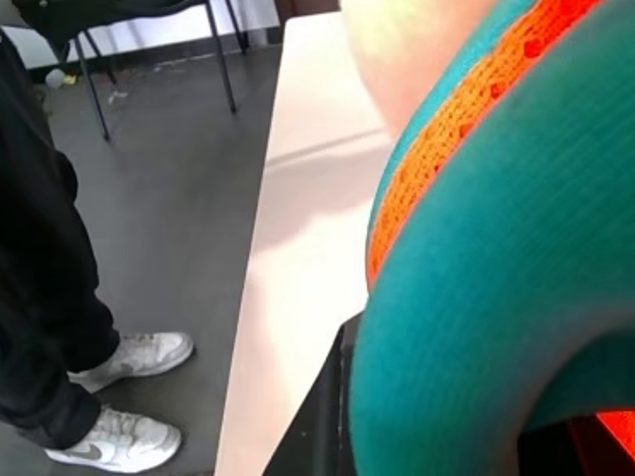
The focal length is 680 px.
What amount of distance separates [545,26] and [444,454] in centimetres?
4.2

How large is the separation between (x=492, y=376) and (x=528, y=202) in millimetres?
14

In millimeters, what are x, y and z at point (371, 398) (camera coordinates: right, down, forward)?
(5, 13, 56)

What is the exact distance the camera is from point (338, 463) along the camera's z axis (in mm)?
62

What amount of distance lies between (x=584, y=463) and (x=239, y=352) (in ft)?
0.98

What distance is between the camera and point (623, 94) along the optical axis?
0.165ft

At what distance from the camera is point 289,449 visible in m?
0.07

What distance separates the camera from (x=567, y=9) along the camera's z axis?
65mm

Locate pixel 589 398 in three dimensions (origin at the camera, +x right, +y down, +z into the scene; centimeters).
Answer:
(2.6, 1.5, 6.1)

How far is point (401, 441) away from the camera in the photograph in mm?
54

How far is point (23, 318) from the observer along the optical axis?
3.236 ft

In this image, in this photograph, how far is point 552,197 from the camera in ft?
0.17

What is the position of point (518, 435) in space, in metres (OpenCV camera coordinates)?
(0.018, 0.017, 0.057)

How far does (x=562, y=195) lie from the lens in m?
0.05

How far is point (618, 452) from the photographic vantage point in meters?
0.06
